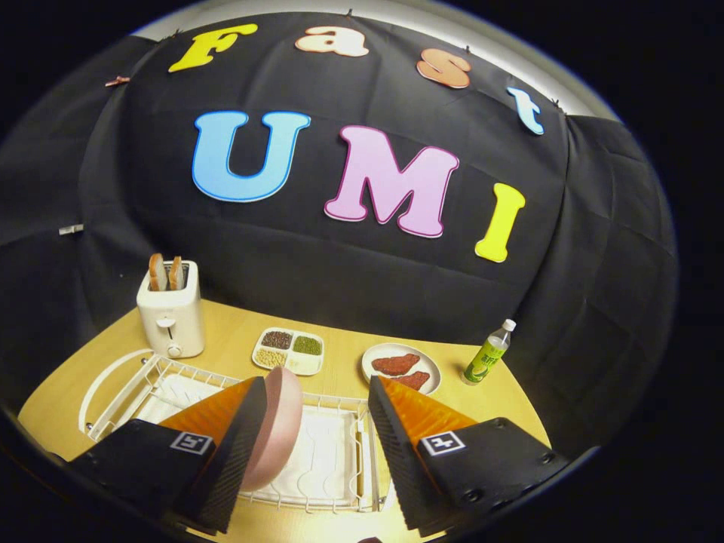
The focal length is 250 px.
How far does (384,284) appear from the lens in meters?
0.732

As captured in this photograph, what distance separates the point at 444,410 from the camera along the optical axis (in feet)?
0.312

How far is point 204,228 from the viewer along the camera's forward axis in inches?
22.69

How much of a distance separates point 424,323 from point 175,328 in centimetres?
73.4

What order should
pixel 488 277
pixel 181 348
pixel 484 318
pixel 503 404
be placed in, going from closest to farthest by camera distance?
pixel 181 348
pixel 503 404
pixel 488 277
pixel 484 318

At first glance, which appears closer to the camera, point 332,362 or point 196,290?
point 196,290

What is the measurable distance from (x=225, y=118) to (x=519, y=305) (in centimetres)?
132.7

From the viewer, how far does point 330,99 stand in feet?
1.663

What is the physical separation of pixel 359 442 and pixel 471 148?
0.893 metres

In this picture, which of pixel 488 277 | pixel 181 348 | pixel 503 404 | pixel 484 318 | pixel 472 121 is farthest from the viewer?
pixel 484 318

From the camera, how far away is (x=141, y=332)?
392 mm

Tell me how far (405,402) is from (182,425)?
0.350 ft

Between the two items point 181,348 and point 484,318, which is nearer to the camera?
point 181,348

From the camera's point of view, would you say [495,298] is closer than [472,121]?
No

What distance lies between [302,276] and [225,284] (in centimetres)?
23.7

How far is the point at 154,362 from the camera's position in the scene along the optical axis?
0.278m

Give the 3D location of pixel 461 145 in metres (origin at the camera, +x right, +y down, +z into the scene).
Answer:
(0.321, -0.438, 0.616)

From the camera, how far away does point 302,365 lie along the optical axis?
47.5 cm

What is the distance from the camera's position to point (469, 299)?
82.4 cm

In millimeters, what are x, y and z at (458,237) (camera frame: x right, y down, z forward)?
(304, -123, 724)

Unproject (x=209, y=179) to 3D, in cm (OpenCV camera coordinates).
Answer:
(-39.5, -29.4, 52.7)

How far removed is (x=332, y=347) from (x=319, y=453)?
32.1 centimetres

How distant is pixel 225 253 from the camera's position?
61.5 centimetres
